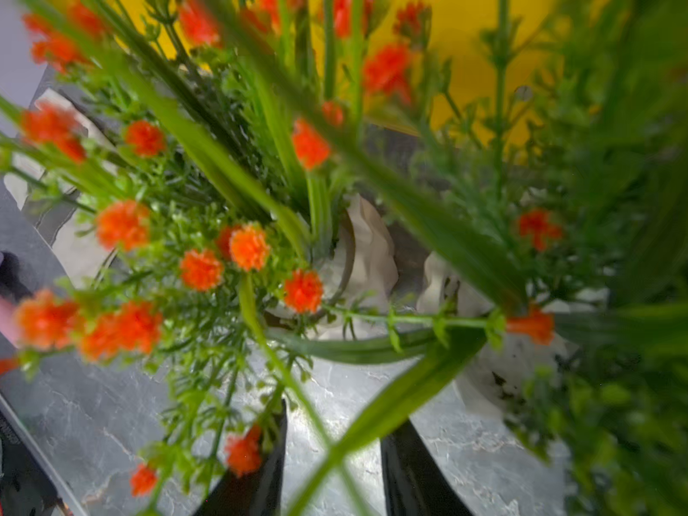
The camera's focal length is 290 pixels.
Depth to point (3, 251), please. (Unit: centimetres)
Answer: 33.0
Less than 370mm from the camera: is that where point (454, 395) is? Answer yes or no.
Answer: Yes.
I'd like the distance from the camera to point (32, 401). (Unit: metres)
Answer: 0.277
